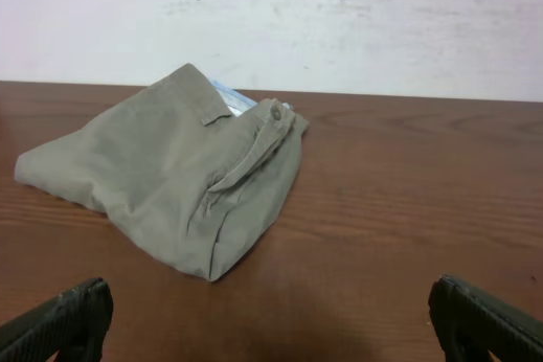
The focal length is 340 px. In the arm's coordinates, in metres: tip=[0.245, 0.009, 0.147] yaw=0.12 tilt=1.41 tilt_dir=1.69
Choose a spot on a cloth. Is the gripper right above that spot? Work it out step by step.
Cloth: pixel (210, 184)
Spot straight below the gripper: below the image
Gap right in the image ~ -0.051 m
Gap up in the image ~ 0.192 m
Image right, in the arm's axes = (cos(yaw), sin(yaw)) = (cos(0.12), sin(0.12)) = (0.993, 0.120)
Image up, in the arm's axes = (-sin(yaw), cos(yaw)) = (-0.120, 0.993)
Move = gap right * image right + gap up * image up = -0.051 * (0.993, 0.120) + 0.192 * (-0.120, 0.993) = (-0.074, 0.185) m
Goal = tip + move = (0.245, 0.009) + (-0.074, 0.185) = (0.171, 0.194) m
Length of the move = sqrt((-0.074)**2 + 0.185**2) = 0.199 m
Lined up (within 0.02 m)? 0.199 >= 0.02, so no
